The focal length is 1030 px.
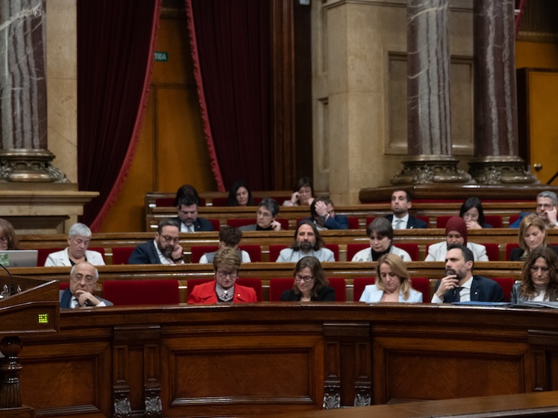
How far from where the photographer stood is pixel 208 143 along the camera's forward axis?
11.2 m

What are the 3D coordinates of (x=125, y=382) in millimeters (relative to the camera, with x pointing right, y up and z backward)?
(-737, -834, -4912)

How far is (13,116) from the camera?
316 inches

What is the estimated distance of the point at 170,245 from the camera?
276 inches

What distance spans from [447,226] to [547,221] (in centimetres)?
119

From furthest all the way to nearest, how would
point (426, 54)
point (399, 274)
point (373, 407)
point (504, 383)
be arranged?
point (426, 54), point (399, 274), point (504, 383), point (373, 407)

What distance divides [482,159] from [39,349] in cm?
641

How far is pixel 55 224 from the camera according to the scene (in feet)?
26.5

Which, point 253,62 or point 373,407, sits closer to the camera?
point 373,407

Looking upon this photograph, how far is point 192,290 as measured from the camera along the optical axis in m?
5.99

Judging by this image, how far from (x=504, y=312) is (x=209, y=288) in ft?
6.12

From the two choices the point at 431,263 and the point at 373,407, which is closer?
the point at 373,407

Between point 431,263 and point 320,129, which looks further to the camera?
point 320,129

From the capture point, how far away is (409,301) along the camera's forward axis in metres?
5.34

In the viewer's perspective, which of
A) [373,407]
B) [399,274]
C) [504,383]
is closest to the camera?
[373,407]

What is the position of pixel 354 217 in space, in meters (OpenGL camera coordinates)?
(0.68, -0.08, -9.35)

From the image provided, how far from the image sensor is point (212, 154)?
36.6 ft

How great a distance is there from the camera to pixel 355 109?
10.4 m

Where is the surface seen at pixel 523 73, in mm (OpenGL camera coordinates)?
(3209, 1782, -13514)

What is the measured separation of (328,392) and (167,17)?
7.22 m

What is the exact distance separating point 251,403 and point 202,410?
248mm

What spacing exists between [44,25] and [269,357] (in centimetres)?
419

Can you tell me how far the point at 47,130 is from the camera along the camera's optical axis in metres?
8.46
